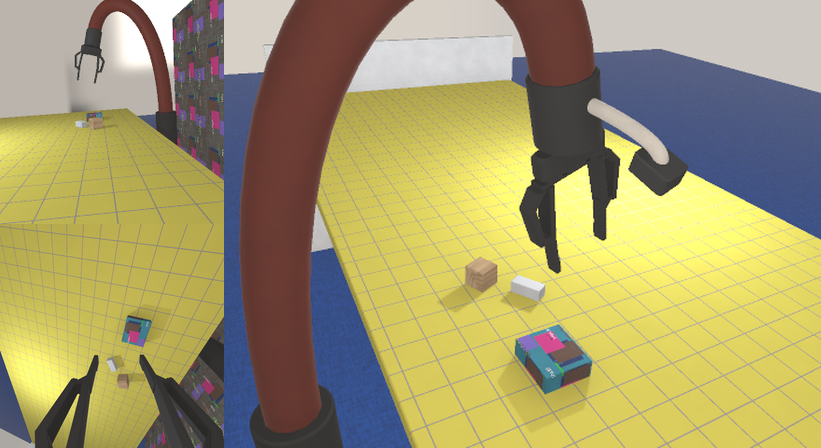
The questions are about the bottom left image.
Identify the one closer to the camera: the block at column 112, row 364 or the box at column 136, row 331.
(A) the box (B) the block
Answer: (A)
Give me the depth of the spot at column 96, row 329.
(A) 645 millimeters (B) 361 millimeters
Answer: (B)
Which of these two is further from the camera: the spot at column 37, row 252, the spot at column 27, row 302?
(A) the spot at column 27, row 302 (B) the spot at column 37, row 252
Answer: (A)
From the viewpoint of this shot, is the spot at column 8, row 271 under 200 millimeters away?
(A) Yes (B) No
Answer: (B)
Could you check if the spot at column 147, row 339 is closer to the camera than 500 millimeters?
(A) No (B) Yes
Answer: (B)
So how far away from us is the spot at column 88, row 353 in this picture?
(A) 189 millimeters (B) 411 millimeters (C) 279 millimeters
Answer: (B)
